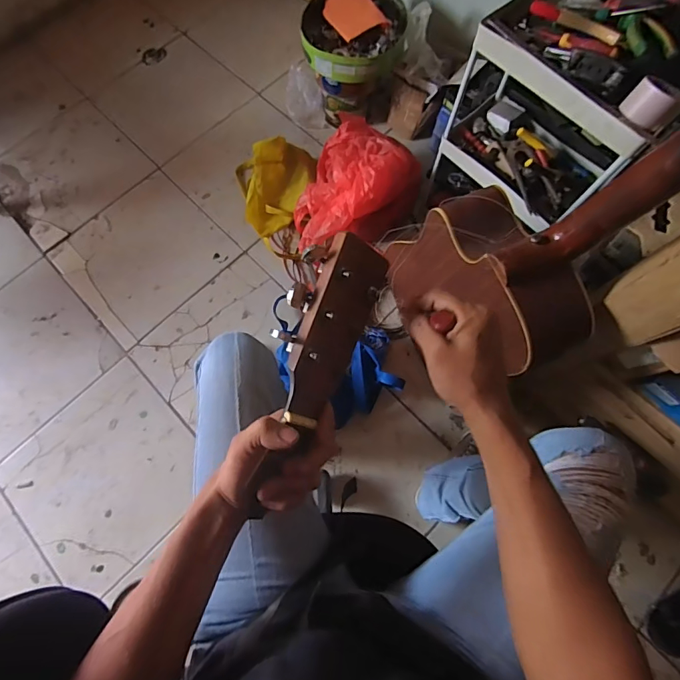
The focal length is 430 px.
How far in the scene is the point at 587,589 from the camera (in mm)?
340

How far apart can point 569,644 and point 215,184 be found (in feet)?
3.985

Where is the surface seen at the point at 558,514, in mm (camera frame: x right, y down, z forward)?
(175, 139, 368)

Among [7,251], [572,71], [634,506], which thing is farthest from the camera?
[7,251]

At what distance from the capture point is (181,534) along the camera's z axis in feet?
1.291

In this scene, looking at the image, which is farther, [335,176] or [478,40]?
[335,176]

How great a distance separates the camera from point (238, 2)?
4.575 feet

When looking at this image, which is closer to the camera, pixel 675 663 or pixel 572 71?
pixel 572 71

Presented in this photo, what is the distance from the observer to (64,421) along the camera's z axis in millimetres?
1022

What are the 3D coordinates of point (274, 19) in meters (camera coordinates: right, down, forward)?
(-0.223, -1.091, 1.368)

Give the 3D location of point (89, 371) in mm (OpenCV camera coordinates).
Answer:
(-631, 77, 1055)

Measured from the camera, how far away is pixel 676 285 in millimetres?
508

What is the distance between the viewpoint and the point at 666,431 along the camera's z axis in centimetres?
75.6

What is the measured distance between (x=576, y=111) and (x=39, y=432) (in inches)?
50.12

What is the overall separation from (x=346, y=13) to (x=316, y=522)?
1.113 metres

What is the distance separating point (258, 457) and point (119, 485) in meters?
0.776

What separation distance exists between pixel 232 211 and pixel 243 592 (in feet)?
3.156

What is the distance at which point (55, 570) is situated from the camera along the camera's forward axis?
92.7cm

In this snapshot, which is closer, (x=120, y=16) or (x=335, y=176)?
(x=335, y=176)

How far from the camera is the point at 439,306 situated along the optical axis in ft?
1.337

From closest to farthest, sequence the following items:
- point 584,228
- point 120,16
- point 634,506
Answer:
point 584,228, point 634,506, point 120,16

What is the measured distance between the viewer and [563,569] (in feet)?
1.139

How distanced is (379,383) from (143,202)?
84.8cm
